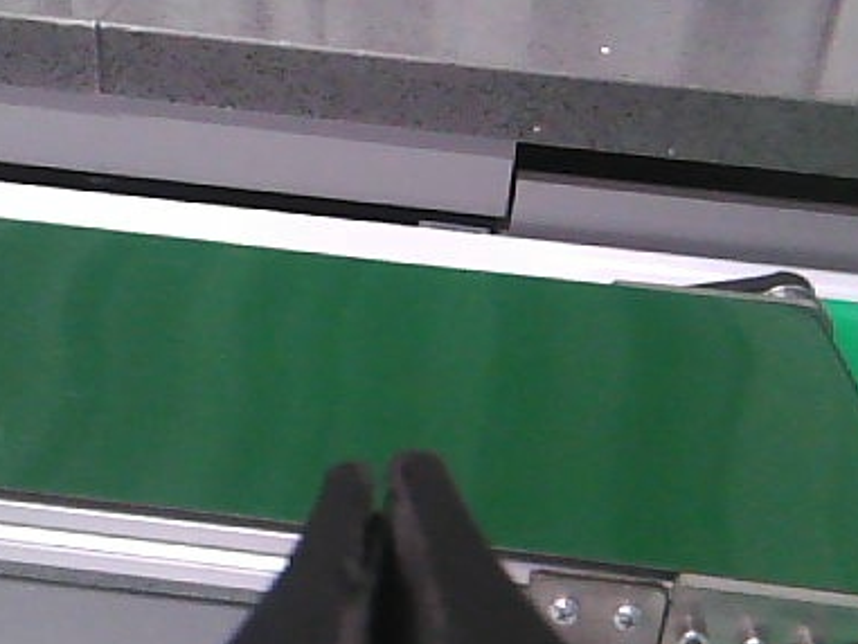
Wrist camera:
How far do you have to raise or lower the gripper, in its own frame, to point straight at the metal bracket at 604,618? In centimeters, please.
Shift 11.5 centimeters down.
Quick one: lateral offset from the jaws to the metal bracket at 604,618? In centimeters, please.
For the metal bracket at 604,618: 5.5 centimeters right.
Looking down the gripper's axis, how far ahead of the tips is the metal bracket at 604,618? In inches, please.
Approximately 5.1 inches.
